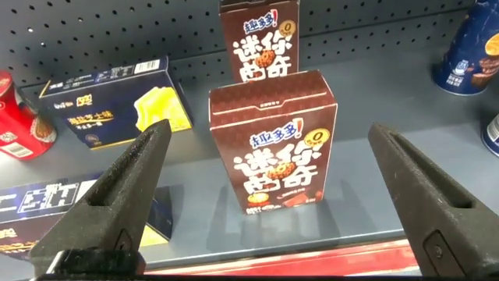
[request] The brown box at [273, 114]: how wide?
[reply] ~8.6 cm.
[request] which one is more distant the brown box at [273, 114] or the grey shelf board at [387, 93]
[reply] The grey shelf board.
